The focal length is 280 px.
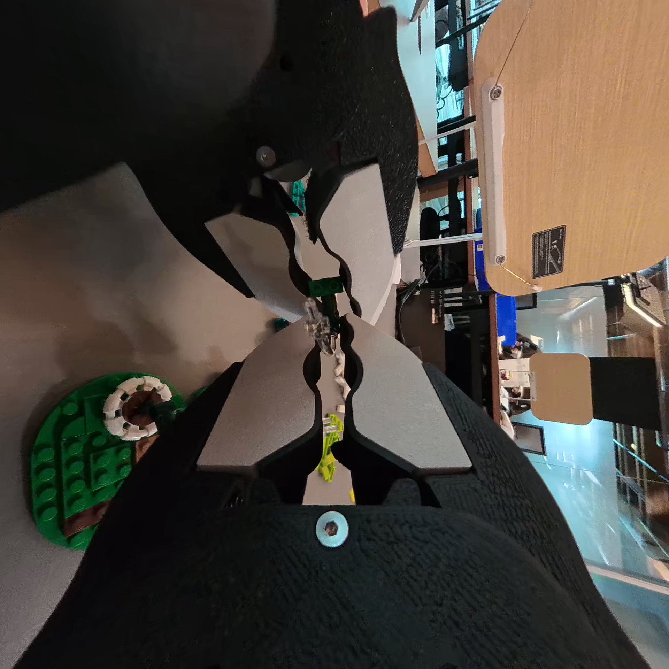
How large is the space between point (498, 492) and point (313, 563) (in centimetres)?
4.1

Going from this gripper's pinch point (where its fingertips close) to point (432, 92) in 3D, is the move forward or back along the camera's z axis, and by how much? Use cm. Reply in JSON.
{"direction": "forward", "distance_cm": 48.3}

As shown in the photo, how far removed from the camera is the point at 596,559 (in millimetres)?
2957

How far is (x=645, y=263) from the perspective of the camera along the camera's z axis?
1.274 ft

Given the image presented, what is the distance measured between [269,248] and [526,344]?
2338 mm

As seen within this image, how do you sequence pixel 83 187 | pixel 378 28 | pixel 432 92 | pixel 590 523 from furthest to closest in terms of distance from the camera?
pixel 590 523 → pixel 432 92 → pixel 83 187 → pixel 378 28

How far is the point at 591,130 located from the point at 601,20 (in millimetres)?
94

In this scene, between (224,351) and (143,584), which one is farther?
(224,351)

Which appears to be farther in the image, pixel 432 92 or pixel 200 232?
pixel 432 92

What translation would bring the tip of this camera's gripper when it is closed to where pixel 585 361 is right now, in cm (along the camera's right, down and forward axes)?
(117.3, 13.3, 116.7)

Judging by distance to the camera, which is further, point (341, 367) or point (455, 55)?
point (455, 55)

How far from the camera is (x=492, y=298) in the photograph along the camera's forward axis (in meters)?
1.546

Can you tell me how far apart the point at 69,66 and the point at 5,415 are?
0.450 ft

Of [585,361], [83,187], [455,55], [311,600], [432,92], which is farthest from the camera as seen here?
[455,55]

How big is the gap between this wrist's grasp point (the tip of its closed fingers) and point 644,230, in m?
0.481

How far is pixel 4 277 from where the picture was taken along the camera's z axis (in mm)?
108

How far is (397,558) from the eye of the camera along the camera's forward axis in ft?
0.152

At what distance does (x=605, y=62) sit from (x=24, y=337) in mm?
522

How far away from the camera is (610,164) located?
335 mm

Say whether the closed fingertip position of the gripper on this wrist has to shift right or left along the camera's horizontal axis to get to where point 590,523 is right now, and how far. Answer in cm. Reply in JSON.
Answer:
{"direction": "right", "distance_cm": 273.7}

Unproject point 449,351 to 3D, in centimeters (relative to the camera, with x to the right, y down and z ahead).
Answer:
(75.4, 11.1, 184.2)

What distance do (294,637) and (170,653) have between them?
0.017 metres

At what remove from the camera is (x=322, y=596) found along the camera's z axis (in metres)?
0.042

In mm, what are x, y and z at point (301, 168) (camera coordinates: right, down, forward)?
(-12, -62, 104)

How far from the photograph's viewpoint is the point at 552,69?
297 millimetres

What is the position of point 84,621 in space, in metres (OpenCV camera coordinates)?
(-0.038, 0.043, 0.042)

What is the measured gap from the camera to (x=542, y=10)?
275 mm
